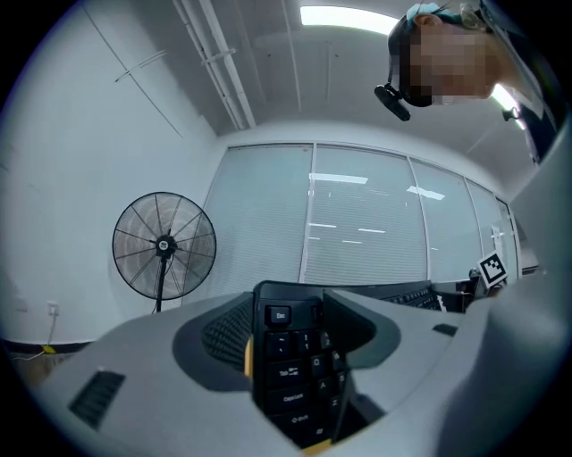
**What depth would a depth sensor at the camera report for pixel <254, 131>?**
About 130.5 cm.

**How far does pixel <339, 151> lie from the point of view of this shot?**
That's 112.3 cm.

**So how far is pixel <206, 147> from pixel <164, 260>?**
Somewhere around 122.4 cm.

**hey which is further back, pixel <230, 234> or pixel <164, 260>**
I'd go with pixel <230, 234>.

**Give the depth of pixel <206, 147> relative to the camera.**
122.3 cm or so.

